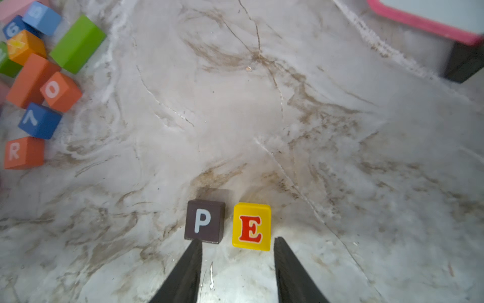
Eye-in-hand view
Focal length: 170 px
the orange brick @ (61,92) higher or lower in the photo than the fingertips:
Higher
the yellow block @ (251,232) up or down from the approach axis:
Down
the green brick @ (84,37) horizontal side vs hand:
Left
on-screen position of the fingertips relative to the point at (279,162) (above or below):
Below
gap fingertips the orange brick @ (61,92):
0.241 m
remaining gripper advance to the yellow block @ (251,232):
0.026 m
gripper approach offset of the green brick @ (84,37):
0.162 m
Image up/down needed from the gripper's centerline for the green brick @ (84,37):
Up
